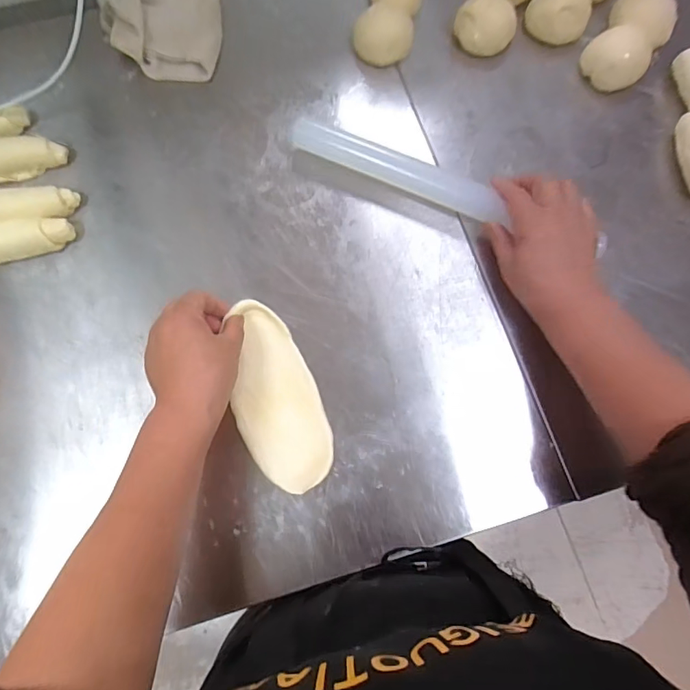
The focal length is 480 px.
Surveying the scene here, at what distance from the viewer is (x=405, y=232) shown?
47.8 cm

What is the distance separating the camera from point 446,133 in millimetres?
517

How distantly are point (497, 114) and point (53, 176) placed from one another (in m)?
0.474

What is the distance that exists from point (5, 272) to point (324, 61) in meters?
0.401

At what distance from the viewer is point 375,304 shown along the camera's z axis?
0.453 meters

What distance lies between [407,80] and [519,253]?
0.842 feet

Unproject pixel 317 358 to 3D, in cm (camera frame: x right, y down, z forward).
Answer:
(-2.5, 1.2, 43.7)

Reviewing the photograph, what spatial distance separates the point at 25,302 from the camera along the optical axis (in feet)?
1.501

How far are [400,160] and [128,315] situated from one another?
306 mm

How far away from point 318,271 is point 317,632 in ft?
0.987

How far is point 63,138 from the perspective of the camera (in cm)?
51.2

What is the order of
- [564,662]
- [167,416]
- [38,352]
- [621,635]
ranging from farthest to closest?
[621,635], [38,352], [167,416], [564,662]

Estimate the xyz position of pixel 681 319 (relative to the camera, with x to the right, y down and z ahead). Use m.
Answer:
(0.316, -0.024, 0.449)

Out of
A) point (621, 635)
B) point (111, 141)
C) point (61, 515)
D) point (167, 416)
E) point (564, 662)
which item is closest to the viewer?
point (564, 662)

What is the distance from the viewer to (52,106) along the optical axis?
1.723 feet

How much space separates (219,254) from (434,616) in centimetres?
35.5

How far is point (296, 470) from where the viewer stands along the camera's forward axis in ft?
1.296

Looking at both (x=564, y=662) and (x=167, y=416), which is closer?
(x=564, y=662)

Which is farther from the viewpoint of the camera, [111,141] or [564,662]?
[111,141]

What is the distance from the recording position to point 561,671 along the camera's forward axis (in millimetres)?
200

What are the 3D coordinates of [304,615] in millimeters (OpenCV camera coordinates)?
(-29, 192, 339)

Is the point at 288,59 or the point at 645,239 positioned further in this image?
the point at 288,59

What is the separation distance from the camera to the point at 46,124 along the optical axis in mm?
518
